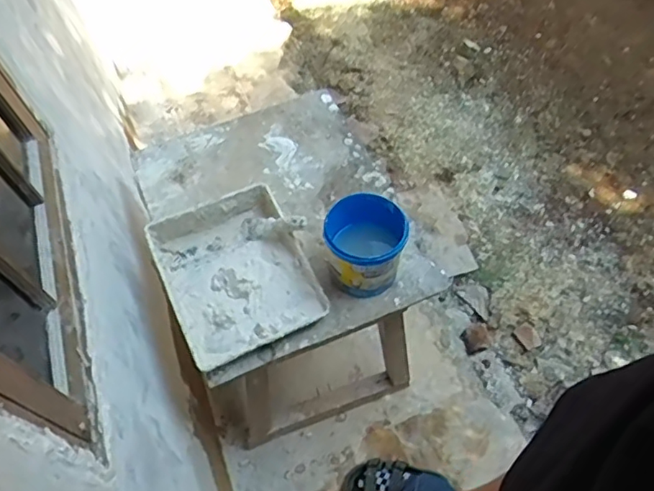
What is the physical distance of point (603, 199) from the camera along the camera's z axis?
216.0 centimetres

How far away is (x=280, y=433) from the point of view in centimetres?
156.6

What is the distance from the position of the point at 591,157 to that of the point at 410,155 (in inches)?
29.31

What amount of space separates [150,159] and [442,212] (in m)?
1.122

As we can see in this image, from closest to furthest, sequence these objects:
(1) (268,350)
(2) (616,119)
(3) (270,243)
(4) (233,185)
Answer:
(1) (268,350) → (3) (270,243) → (4) (233,185) → (2) (616,119)

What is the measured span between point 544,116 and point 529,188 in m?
0.444

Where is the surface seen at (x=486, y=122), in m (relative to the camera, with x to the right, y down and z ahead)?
(0.690, -0.533, 2.413)

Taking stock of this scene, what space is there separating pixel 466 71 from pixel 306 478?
1.957 m

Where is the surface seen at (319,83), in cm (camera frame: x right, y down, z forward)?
(-3.1, -72.8, 256.9)

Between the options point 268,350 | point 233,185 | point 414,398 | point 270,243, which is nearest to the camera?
point 268,350

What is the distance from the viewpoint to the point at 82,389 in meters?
0.819

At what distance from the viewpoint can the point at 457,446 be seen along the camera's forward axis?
59.94 inches

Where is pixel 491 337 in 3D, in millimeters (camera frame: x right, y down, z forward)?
(543, 302, 1841)

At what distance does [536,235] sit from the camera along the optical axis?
2.063m

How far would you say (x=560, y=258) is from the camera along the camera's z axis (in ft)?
6.582

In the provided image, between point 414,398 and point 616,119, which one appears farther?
point 616,119

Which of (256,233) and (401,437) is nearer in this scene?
(256,233)

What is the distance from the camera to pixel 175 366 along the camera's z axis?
1.394 meters

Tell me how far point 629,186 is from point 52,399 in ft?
7.043

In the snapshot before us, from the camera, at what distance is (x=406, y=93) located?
2547 millimetres

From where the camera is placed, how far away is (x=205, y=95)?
7.934 feet

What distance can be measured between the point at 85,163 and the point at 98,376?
0.604m
